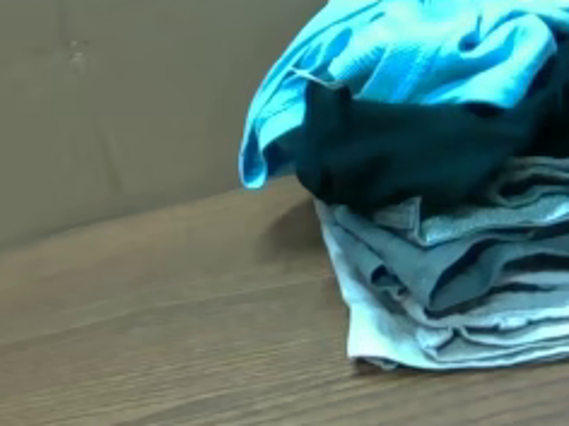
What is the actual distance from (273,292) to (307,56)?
0.142 meters

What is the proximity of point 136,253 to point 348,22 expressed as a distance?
0.235m

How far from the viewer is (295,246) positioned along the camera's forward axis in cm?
53.3

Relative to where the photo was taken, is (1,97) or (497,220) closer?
(497,220)

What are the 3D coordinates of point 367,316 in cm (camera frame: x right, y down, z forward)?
(4.0, 5.3, 41.4)

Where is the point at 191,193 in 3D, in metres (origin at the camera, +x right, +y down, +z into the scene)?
(-0.078, -0.016, 0.643)

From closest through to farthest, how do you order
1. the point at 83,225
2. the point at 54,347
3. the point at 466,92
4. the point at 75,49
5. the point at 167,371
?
1. the point at 466,92
2. the point at 167,371
3. the point at 54,347
4. the point at 75,49
5. the point at 83,225

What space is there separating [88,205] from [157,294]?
0.156m

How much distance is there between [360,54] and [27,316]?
289 mm

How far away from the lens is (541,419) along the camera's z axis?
35.5 centimetres

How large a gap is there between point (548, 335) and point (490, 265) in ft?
0.137

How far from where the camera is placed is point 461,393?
377 mm

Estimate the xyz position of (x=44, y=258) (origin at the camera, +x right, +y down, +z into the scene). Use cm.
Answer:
(-19.1, 3.6, 60.2)

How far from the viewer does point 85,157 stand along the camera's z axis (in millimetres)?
615

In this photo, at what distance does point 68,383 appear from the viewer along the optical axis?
44.1 centimetres

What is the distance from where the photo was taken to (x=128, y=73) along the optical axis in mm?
591

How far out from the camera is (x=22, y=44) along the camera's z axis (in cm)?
56.8

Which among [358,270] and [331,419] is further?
[358,270]

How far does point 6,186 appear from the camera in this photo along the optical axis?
61.6cm

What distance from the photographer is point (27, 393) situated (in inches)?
17.36

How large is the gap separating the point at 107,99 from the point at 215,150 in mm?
95

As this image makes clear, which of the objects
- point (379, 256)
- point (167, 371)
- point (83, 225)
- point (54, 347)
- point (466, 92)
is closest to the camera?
point (466, 92)

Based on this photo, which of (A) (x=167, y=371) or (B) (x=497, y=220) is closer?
(B) (x=497, y=220)
